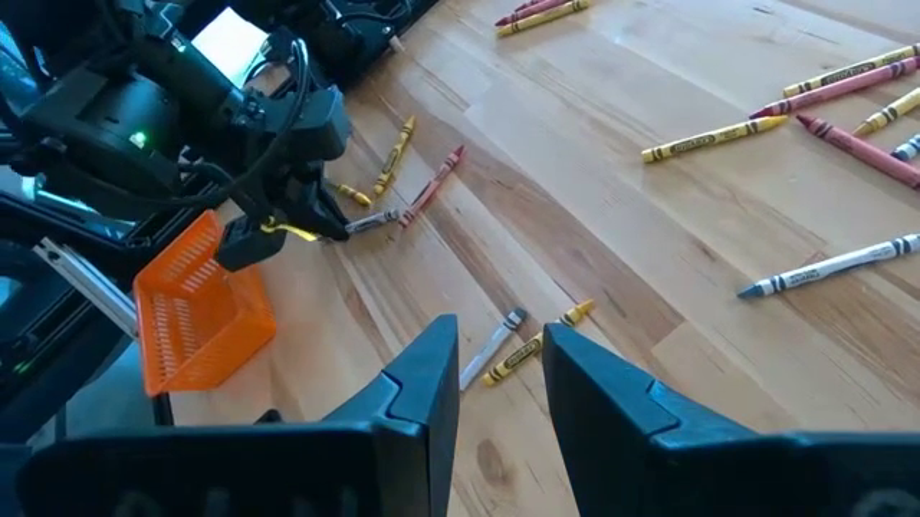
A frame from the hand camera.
- Direction in the image for moving the red crayon located at (864,151) to the short yellow crayon located at (525,22)? Answer up or down.
= up
- Taking the short yellow crayon located at (525,22) as the reference, is the pink crayon located at (877,76) farther or closer from the camera's point of view?
= closer
- Pretend the robot grabs the pink crayon located at (877,76) and brings it to the short yellow crayon located at (525,22). Does the gripper carry it left or right in the frame?
= left
- Which way does the short yellow crayon located at (525,22) need to move relative to the camera to reach the red crayon located at (864,151), farther or closer?
= closer
